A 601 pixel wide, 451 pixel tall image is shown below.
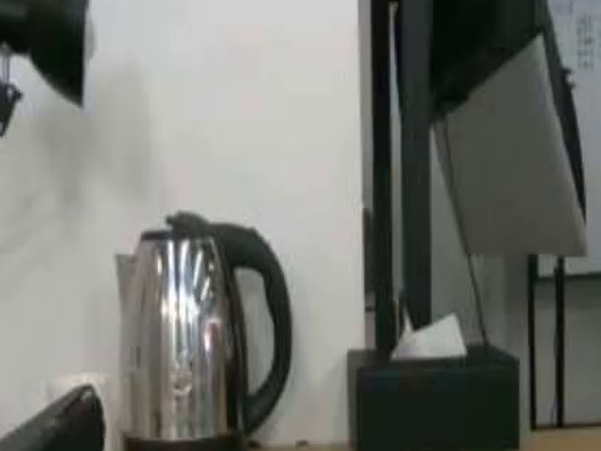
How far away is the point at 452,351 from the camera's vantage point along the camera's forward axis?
87.8 cm

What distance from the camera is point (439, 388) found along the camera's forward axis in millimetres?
825

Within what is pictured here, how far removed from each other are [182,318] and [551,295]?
2361 millimetres

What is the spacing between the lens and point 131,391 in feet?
2.694

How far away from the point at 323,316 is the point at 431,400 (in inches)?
7.42

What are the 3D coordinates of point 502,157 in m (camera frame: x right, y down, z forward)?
(0.583, -0.144, 1.998)

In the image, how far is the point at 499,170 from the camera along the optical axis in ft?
6.654

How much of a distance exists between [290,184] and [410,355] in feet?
0.776

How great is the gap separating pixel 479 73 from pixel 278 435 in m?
0.505

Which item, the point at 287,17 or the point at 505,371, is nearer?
the point at 505,371

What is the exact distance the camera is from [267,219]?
95.1cm

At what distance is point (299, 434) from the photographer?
95.2 centimetres

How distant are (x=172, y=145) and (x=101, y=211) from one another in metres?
0.118

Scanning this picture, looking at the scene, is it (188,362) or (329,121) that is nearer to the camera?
(188,362)

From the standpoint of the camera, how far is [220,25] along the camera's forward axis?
0.951 m

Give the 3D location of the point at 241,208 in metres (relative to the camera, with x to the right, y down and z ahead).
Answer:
(-0.077, -0.015, 0.952)

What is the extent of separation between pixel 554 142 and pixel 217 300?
129.0 centimetres

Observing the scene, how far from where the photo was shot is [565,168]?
1848 mm

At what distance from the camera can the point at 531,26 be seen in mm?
885

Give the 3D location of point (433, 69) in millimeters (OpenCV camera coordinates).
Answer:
(222, -190, 1166)

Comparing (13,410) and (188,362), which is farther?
(13,410)
